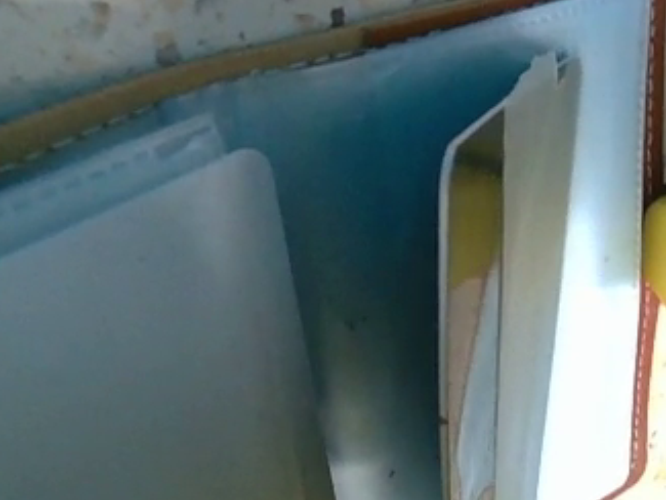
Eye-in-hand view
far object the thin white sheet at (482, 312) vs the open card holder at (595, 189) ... the open card holder
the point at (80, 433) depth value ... 0.081 meters
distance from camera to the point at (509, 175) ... 0.090 meters
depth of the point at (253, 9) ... 0.086 meters
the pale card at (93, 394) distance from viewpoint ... 0.081 meters
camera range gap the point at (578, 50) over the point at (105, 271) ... 0.033 meters
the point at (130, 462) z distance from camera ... 0.085 meters
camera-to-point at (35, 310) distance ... 0.075 meters
